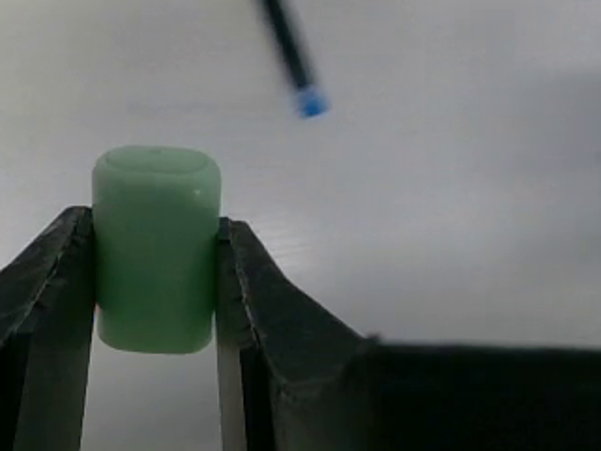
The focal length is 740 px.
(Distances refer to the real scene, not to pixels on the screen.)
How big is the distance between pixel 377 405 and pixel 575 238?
0.358 meters

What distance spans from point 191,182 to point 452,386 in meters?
0.098

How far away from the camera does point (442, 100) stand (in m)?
0.321

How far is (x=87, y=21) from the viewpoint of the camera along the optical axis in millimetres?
247

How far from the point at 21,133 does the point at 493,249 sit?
216 mm

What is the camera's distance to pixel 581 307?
15.14 inches

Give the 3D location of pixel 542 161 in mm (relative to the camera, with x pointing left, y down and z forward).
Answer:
(-108, -30, 352)

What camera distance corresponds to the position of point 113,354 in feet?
0.929

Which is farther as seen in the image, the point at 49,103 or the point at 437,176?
the point at 437,176

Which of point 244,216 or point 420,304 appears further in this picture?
point 420,304

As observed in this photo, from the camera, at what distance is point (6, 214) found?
0.824 ft

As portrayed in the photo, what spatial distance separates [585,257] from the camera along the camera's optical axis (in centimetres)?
37.8

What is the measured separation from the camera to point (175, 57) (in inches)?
10.42

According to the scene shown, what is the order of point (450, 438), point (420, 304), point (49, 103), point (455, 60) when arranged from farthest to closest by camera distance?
point (420, 304), point (455, 60), point (49, 103), point (450, 438)

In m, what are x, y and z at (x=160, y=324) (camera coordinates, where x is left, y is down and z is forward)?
(0.026, 0.019, 0.138)

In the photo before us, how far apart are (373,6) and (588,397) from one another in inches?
10.91

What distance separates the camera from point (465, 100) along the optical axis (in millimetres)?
326

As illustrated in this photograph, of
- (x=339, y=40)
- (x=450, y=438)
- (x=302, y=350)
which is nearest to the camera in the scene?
(x=450, y=438)

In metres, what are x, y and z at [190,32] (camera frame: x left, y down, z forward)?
(0.041, -0.071, 0.265)

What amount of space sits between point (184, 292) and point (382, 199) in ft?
0.635

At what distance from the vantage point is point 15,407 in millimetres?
75

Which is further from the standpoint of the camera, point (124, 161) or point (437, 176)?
point (437, 176)

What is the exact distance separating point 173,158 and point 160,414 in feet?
0.621
